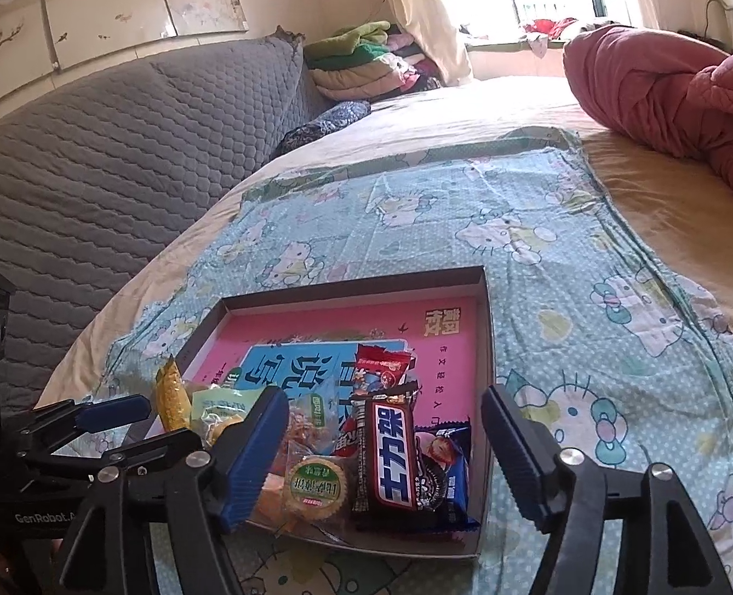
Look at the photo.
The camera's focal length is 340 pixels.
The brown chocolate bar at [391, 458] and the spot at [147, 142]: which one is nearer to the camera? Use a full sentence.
Of the spot at [147, 142] and the brown chocolate bar at [391, 458], the one nearer the lens is the brown chocolate bar at [391, 458].

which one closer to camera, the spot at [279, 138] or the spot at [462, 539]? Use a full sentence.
Of the spot at [279, 138] and the spot at [462, 539], the lower depth value goes to the spot at [462, 539].

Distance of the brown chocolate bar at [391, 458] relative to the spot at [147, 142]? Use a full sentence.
The straight-line distance between the spot at [147, 142] and the brown chocolate bar at [391, 458] is 97.4 centimeters.

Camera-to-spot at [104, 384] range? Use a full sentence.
Relative to the camera, the spot at [104, 384] sits at a depth of 36.4 centimeters.

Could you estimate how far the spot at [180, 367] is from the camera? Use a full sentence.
From where the picture was taken, the spot at [180, 367] is about 31.3 centimeters away.

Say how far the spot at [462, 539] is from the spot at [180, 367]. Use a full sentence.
The vector from the spot at [462, 539] to the spot at [180, 367] has a length of 30.9 centimeters.

